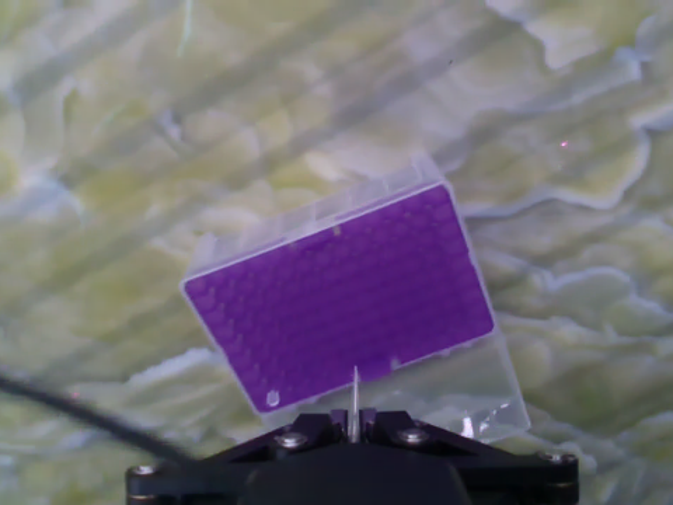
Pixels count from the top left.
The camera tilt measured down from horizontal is 63 degrees.
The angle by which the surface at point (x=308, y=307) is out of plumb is 89 degrees.
